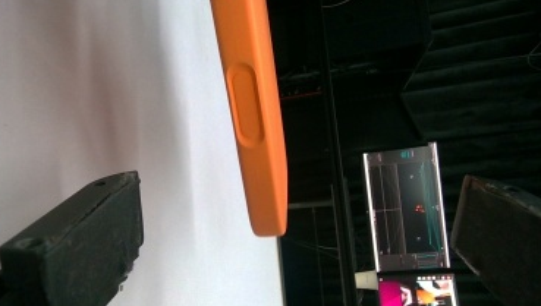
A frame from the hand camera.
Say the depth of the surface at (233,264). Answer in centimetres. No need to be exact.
approx. 29 cm
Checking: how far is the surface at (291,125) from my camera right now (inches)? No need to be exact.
approx. 63 in
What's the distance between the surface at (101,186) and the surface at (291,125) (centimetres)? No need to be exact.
approx. 153 cm
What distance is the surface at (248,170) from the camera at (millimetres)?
approx. 102 mm
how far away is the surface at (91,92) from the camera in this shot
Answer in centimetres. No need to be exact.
approx. 15 cm
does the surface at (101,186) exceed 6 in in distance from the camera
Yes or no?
no
